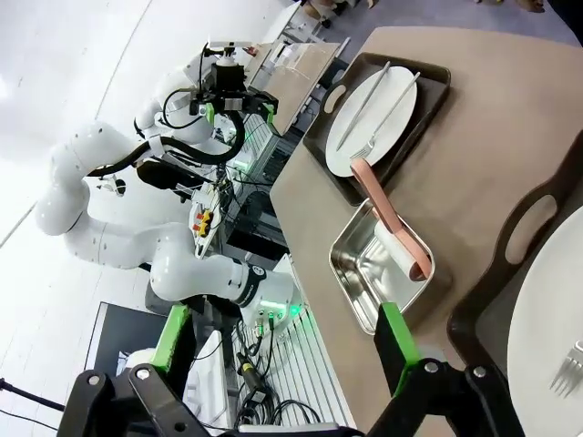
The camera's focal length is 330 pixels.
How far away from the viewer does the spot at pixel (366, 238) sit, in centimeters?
Roughly 50.6 cm from the viewpoint.
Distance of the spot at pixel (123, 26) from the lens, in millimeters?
The depth is 3235 mm.
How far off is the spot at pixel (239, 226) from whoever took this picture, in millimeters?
Depth: 2098 mm.
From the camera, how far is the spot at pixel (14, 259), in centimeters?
Approximately 279.8 cm.
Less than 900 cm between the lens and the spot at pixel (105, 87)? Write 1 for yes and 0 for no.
1
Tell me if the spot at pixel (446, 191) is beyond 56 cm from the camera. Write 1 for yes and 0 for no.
0
